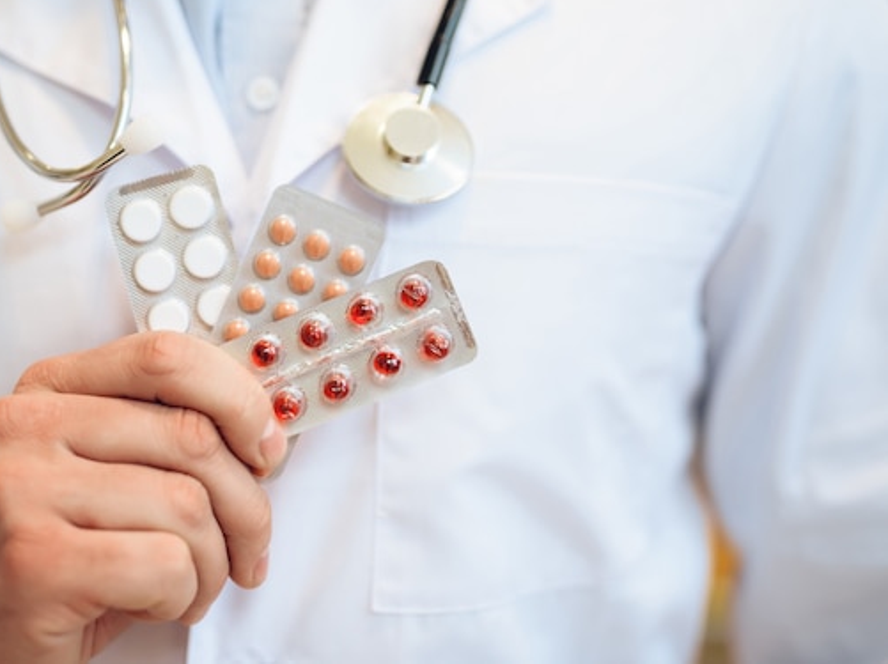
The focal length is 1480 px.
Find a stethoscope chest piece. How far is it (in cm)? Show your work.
Pixel: (408, 149)
Edges: (346, 131), (468, 169)
Apparent size = √((468 - 346)² + (169 - 131)²) = 128 px
Actual size ≈ 4.6 cm
Depth = focal length × actual size / apparent size = 1480 × 4.6 / 128 = 53.2 cm
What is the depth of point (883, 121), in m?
0.60
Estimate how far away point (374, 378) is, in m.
0.50
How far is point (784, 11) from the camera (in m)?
0.58
